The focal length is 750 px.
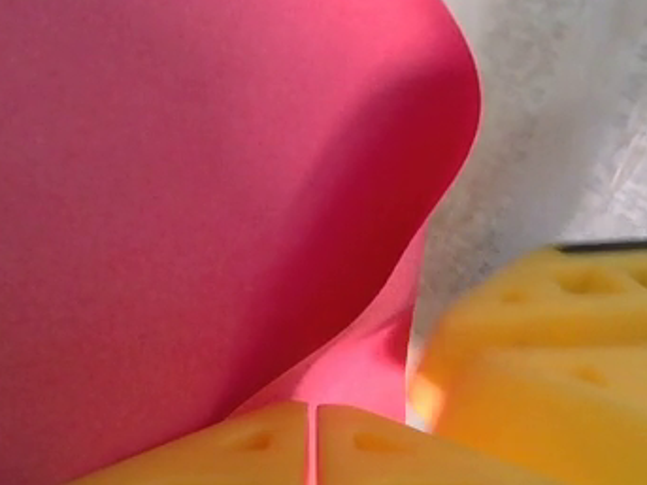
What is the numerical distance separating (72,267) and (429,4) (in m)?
0.050

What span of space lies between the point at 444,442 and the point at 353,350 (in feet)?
0.092

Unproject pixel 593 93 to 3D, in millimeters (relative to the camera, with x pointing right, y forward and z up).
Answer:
(57, 156, 32)

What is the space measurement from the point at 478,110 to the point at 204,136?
51 mm

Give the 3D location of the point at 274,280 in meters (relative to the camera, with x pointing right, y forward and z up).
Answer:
(-0.005, 0.083, -0.004)

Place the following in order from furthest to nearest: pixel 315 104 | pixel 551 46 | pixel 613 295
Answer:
pixel 551 46 > pixel 613 295 > pixel 315 104

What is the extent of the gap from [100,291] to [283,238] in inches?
0.91

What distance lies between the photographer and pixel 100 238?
61mm

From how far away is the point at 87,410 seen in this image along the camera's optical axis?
6.8 cm

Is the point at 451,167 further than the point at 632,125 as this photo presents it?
No

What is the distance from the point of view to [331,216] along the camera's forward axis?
8.6 cm

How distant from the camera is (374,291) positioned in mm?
103

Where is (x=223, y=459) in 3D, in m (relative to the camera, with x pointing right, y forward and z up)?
(-0.010, 0.076, -0.021)

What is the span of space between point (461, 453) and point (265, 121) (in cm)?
3.9

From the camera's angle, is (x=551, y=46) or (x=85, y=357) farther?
(x=551, y=46)

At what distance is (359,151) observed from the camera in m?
0.085

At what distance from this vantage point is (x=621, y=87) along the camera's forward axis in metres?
0.173

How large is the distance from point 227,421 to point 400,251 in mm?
34

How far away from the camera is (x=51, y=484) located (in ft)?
0.223

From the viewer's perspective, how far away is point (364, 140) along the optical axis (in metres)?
0.085

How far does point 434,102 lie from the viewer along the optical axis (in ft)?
0.307

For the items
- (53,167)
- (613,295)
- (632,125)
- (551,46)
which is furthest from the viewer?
(632,125)
